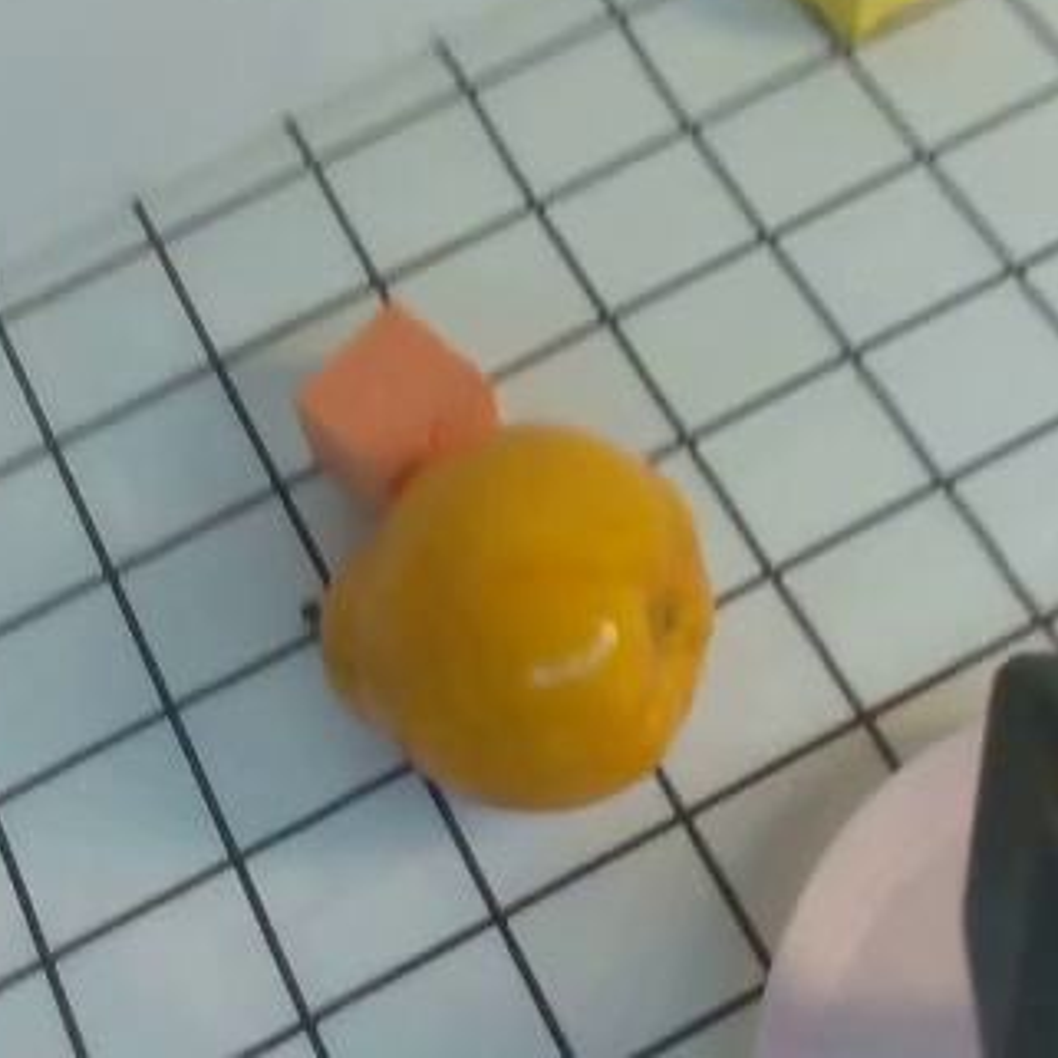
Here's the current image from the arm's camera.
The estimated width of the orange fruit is 7.4 cm.
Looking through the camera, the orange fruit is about 40.2 cm away.
